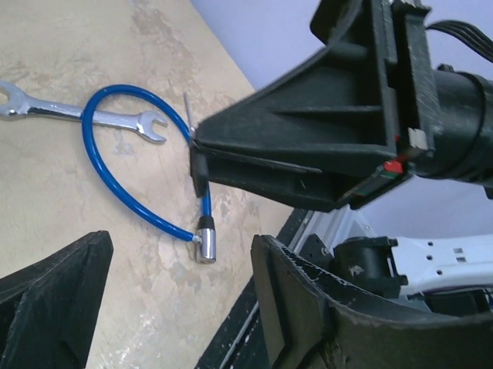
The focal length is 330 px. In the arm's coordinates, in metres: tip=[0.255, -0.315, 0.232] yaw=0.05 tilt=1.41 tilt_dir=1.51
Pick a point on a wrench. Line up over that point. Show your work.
Wrench: at (23, 106)
Going straight down, the gripper lands at: (53, 312)
Offset right in the image ≈ -0.078 m
Offset up in the image ≈ 0.199 m
Image right, in the arm's axes = (cos(yaw), sin(yaw)) = (cos(0.05), sin(0.05)) = (0.999, 0.050)
Image up, in the arm's axes = (-sin(yaw), cos(yaw)) = (-0.050, 0.999)
Move = offset right × image right + offset up × image up = -0.078 × (0.999, 0.050) + 0.199 × (-0.050, 0.999) = (-0.088, 0.195) m
Target = tip + move = (0.255, -0.315) + (-0.088, 0.195) = (0.167, -0.120) m
Length of the move = √((-0.088)² + 0.195²) = 0.214 m
Lined up before the move (within 0.02 m)? 0.214 ≥ 0.02, so no
